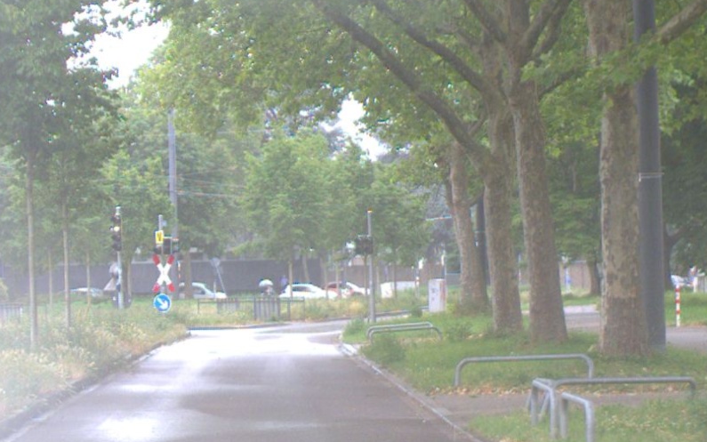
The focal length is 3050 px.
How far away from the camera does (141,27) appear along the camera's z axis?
46297 millimetres

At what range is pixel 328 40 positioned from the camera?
60665 millimetres

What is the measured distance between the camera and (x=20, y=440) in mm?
26113

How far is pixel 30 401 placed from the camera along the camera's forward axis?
30.1 meters
